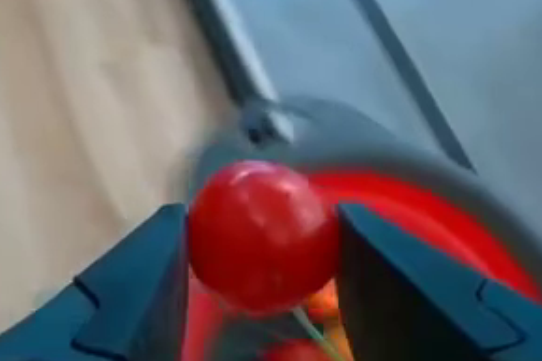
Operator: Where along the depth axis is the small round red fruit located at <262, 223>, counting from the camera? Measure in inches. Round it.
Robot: 4
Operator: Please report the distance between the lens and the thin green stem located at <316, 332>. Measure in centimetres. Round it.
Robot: 27
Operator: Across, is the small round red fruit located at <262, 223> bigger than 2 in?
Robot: no
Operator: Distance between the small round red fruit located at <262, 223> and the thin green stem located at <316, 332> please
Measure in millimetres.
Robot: 200
